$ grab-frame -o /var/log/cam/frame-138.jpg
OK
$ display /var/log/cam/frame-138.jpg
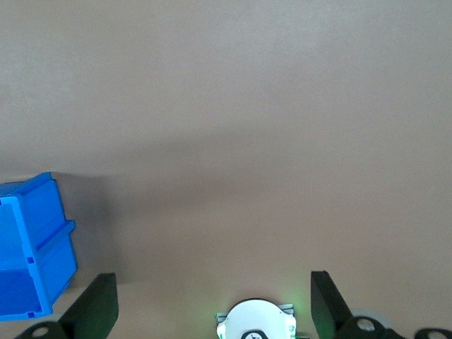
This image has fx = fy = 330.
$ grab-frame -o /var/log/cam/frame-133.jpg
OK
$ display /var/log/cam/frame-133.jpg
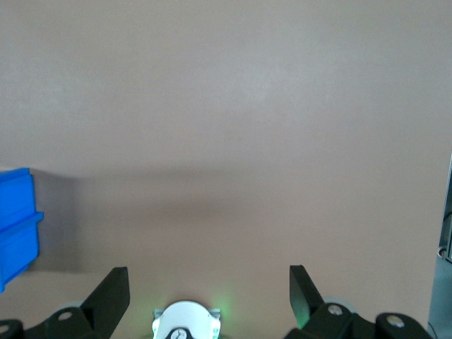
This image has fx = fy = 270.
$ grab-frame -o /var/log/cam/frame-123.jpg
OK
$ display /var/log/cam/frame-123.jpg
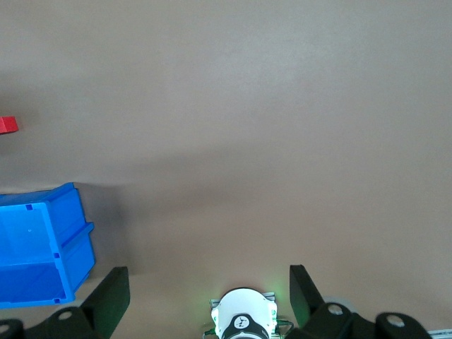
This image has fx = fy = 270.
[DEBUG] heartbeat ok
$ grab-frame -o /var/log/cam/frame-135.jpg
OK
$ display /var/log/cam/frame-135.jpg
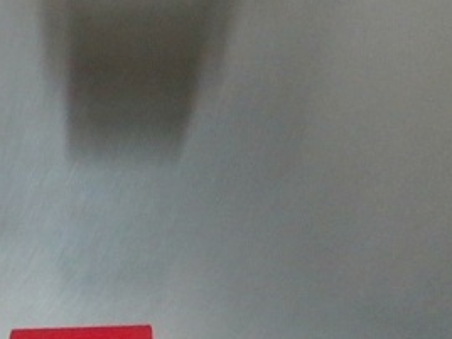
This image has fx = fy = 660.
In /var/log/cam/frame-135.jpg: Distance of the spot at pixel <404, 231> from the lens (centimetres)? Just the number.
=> 24
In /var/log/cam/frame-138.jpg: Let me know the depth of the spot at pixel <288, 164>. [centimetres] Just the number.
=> 69
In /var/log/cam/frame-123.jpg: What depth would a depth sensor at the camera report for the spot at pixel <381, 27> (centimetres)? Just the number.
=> 59
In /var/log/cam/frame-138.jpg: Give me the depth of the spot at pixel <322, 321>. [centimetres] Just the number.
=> 13
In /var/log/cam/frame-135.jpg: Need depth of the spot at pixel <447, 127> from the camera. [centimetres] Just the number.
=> 22
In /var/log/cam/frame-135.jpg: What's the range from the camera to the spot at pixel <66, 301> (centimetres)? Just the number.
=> 24
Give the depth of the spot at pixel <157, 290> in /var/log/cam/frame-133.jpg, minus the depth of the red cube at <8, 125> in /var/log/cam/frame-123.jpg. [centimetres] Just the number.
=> 11
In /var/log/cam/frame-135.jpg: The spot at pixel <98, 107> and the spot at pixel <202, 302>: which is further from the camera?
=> spot at pixel <202, 302>
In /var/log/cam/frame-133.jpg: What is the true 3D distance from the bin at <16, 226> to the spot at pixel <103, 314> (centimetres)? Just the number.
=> 66
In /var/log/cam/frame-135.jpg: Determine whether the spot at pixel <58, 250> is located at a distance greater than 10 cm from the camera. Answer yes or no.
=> yes
